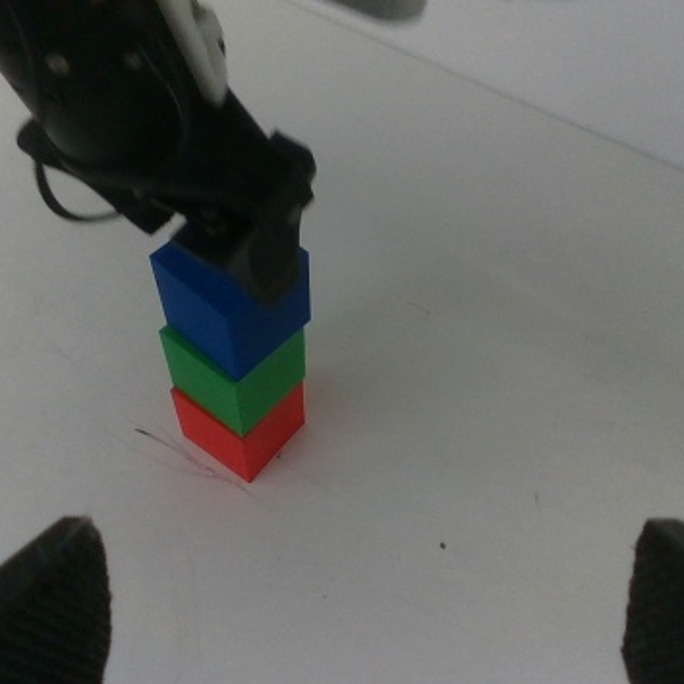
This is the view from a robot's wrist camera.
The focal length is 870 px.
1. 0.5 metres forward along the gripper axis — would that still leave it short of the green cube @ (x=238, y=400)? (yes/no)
No.
